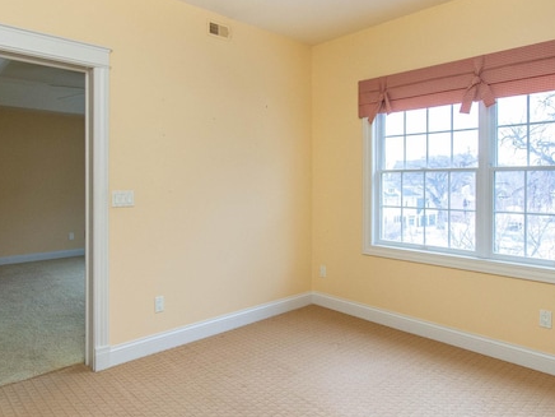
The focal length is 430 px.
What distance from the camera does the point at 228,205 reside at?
3843 millimetres

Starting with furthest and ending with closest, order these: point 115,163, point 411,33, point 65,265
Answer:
1. point 65,265
2. point 411,33
3. point 115,163

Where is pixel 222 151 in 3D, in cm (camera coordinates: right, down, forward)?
(-50, -51, 376)

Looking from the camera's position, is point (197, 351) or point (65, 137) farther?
point (65, 137)

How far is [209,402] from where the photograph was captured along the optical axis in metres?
2.59

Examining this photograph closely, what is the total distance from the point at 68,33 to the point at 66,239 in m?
5.75

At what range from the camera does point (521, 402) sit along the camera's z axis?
2629mm

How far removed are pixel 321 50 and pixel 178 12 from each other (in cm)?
166

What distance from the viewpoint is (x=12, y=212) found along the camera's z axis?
702cm

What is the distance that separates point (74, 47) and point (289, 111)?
7.03ft

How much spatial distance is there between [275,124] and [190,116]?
1.01m

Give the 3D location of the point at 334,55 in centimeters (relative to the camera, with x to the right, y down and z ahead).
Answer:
(57, -156, 434)

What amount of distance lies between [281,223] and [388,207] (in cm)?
107

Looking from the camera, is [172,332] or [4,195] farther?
[4,195]

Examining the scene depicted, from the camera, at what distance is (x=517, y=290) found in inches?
125

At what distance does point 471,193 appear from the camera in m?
3.49

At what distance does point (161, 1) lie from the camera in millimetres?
3267

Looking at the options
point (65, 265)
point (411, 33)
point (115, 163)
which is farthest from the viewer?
point (65, 265)

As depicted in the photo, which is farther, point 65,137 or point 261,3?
point 65,137

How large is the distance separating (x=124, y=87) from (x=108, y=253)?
121 cm

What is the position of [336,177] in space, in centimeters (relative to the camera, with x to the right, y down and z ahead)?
(60, -32, 440)

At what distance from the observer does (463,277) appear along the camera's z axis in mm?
3469

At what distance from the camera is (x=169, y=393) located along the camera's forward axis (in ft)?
8.84
